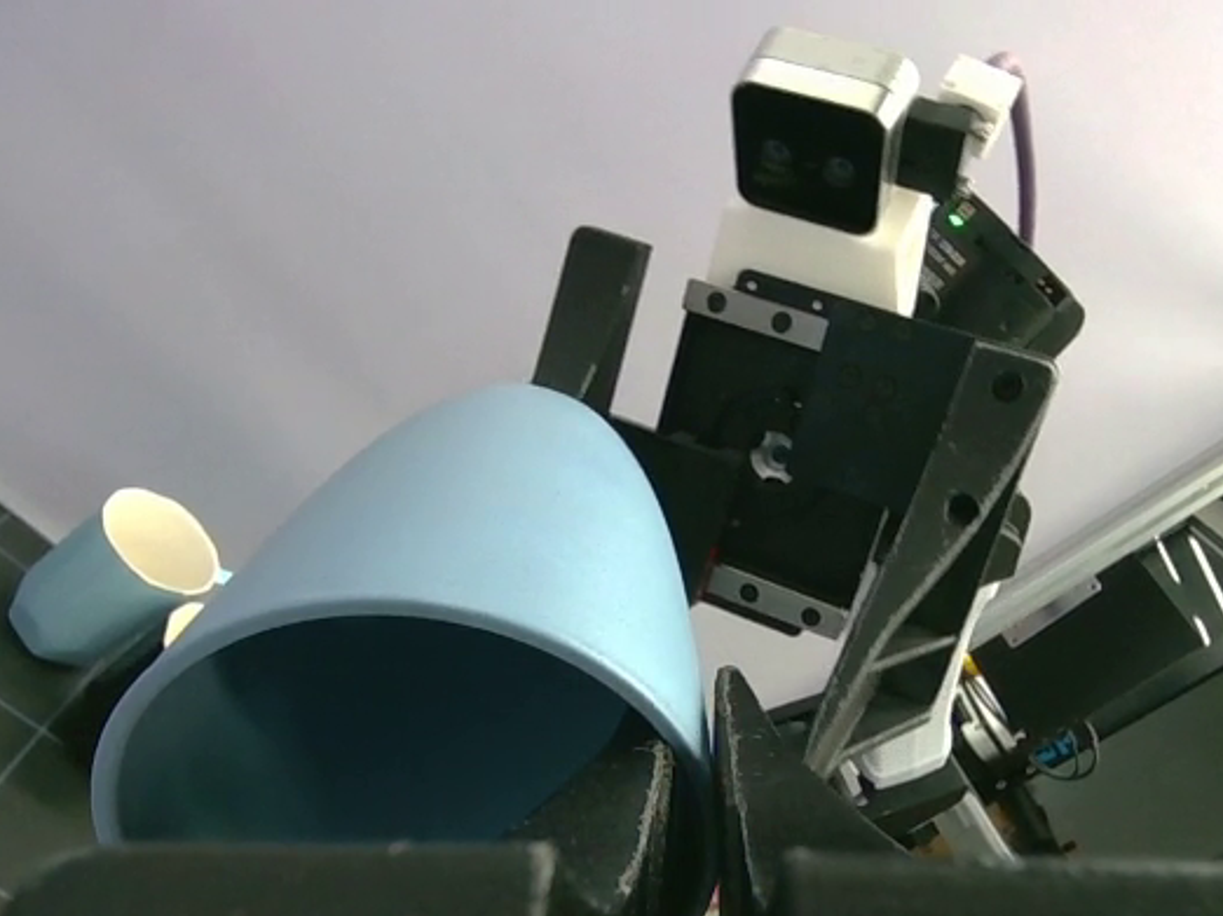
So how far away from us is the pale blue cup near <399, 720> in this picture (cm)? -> Around 16.0 cm
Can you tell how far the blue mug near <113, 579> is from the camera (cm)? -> Around 56.4 cm
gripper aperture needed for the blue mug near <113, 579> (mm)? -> Around 75 mm
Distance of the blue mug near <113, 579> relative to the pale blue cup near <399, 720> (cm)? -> Around 51.3 cm
